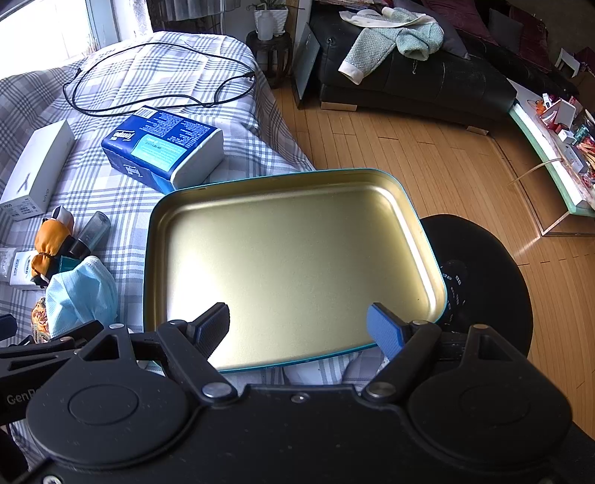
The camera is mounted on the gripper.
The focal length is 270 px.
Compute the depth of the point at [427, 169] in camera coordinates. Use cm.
97.9

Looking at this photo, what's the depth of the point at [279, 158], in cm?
41.1

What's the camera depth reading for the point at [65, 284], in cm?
19.1

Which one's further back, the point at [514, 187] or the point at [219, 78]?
point at [514, 187]

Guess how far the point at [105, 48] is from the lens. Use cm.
51.3

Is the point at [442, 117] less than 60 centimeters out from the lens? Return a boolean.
False

